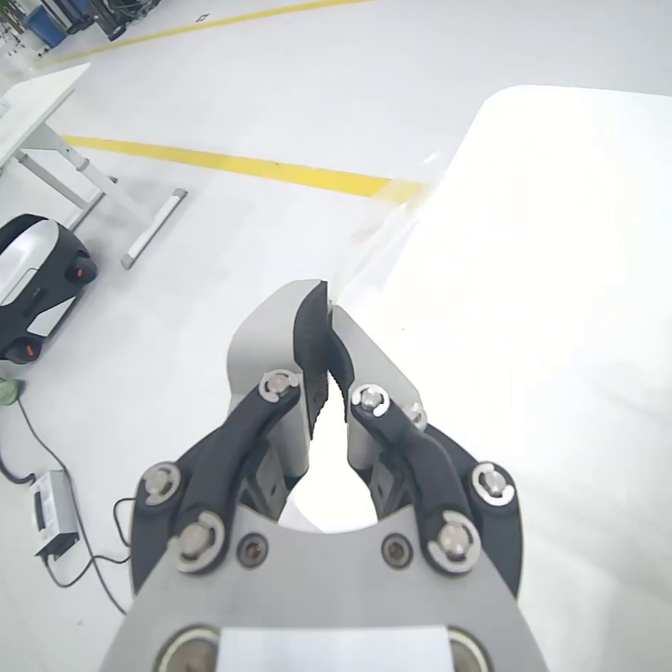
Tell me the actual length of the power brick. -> 27.9 cm
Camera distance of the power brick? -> 104.2 cm
